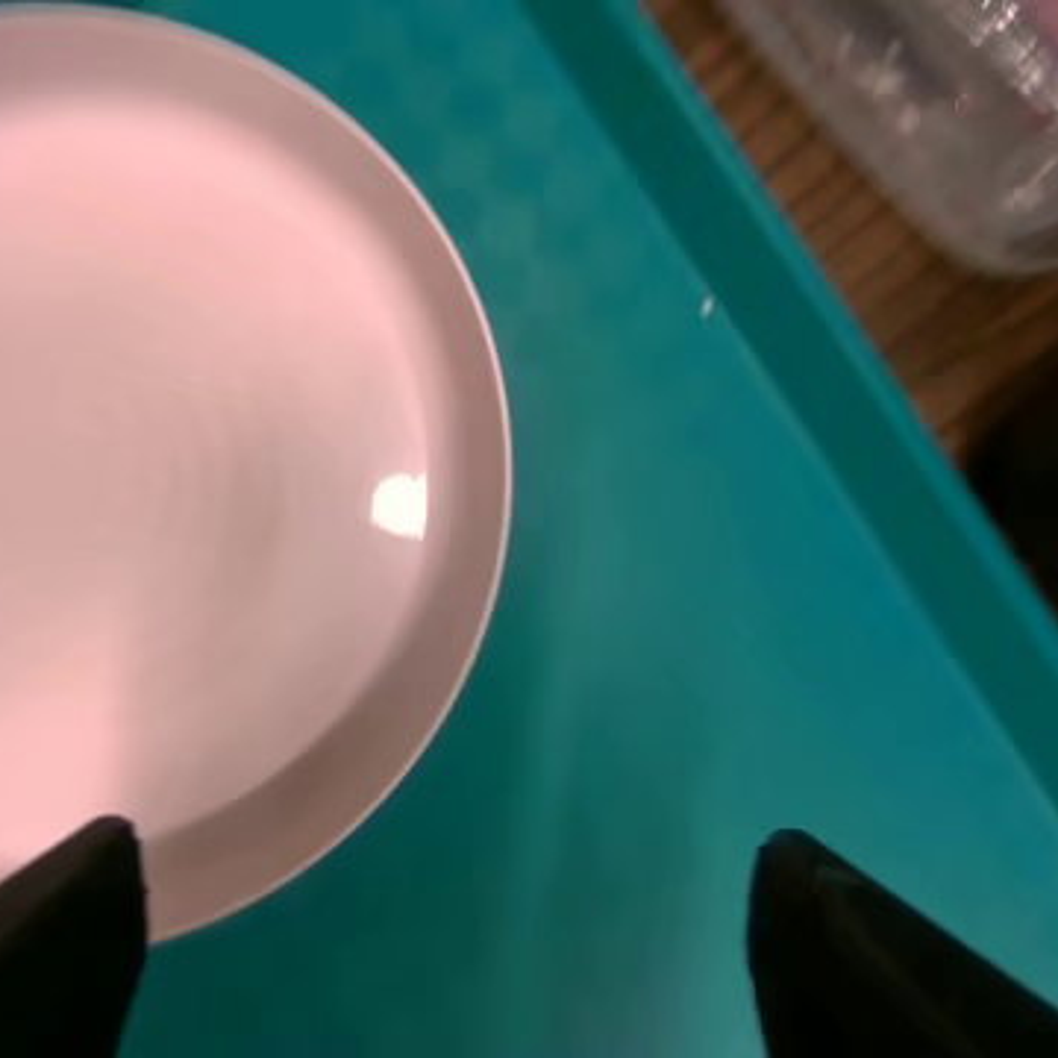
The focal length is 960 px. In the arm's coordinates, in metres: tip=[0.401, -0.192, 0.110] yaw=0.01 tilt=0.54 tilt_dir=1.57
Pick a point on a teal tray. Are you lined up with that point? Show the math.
Teal tray: pixel (780, 659)
Spot straight below the gripper: (443, 734)
Error right in the image ≈ 0.073 m
Error up in the image ≈ 0.016 m
Image right, in the arm's axes = (cos(yaw), sin(yaw)) = (cos(0.01), sin(0.01)) = (1.000, 0.010)
Image up, in the arm's axes = (-sin(yaw), cos(yaw)) = (-0.010, 1.000)
Move = error right × image right + error up × image up = 0.073 × (1.000, 0.010) + 0.016 × (-0.010, 1.000) = (0.073, 0.017) m
New position = tip + move = (0.401, -0.192) + (0.073, 0.017) = (0.474, -0.175) m
Length of the move = √(0.073² + 0.017²) = 0.075 m
Lined up (within 0.02 m)? 0.075 ≥ 0.02, so no
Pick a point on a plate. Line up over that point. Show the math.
Plate: pixel (27, 454)
Spot straight below the gripper: (443, 734)
Error right in the image ≈ -0.089 m
Error up in the image ≈ 0.059 m
Image right, in the arm's axes = (cos(yaw), sin(yaw)) = (cos(0.01), sin(0.01)) = (1.000, 0.010)
Image up, in the arm's axes = (-sin(yaw), cos(yaw)) = (-0.010, 1.000)
Move = error right × image right + error up × image up = -0.089 × (1.000, 0.010) + 0.059 × (-0.010, 1.000) = (-0.090, 0.058) m
New position = tip + move = (0.401, -0.192) + (-0.090, 0.058) = (0.311, -0.134) m
Length of the move = √((-0.090)² + 0.058²) = 0.107 m
Lined up already (within 0.02 m)? 0.107 ≥ 0.02, so no
